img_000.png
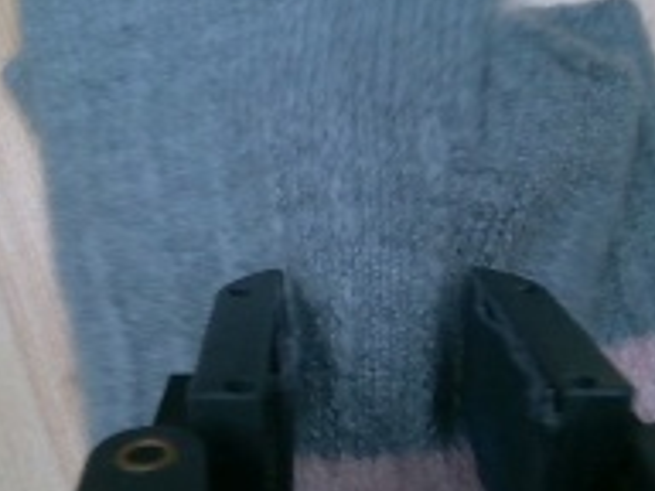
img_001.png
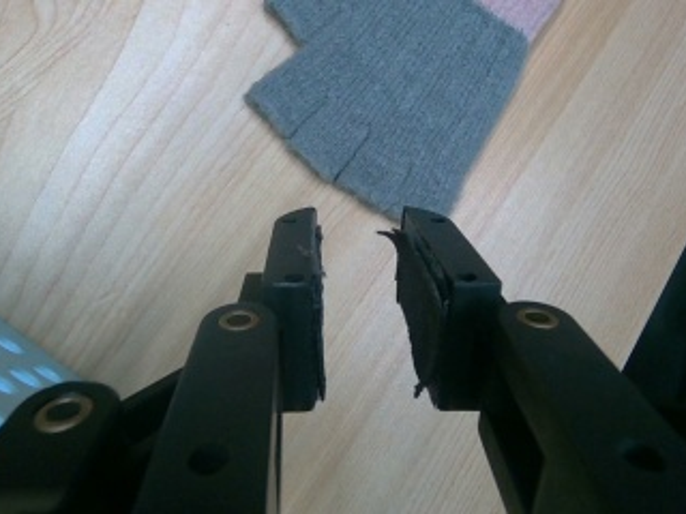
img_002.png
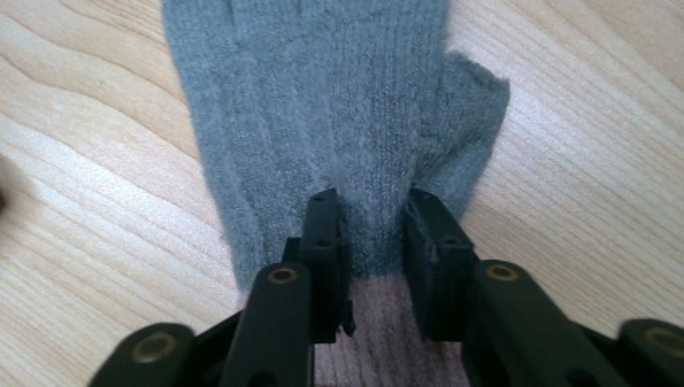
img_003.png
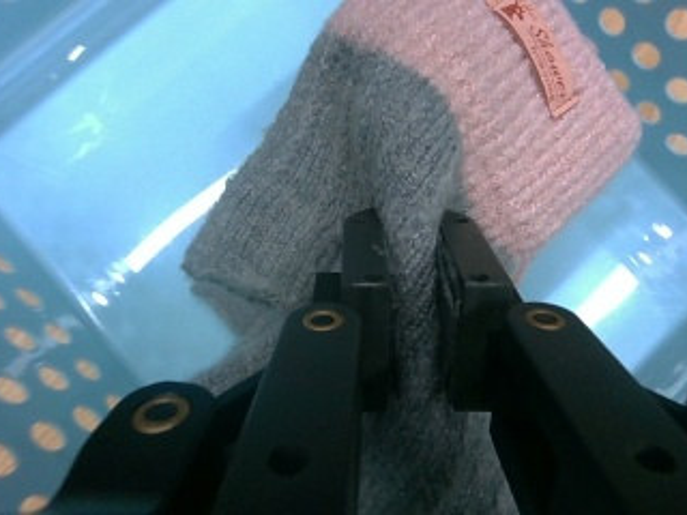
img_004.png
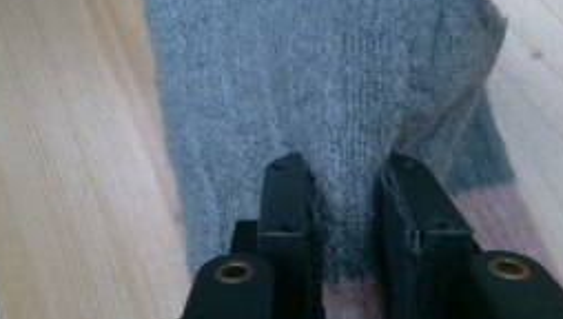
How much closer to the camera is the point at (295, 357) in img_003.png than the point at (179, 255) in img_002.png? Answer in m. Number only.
0.049
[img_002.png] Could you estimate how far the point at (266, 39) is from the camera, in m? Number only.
0.096
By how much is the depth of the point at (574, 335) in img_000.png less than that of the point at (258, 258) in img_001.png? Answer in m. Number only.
0.094
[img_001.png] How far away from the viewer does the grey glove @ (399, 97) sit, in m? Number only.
0.194
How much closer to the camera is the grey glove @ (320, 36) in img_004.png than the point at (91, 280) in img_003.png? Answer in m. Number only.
0.067
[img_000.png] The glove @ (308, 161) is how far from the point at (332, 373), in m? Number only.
0.031
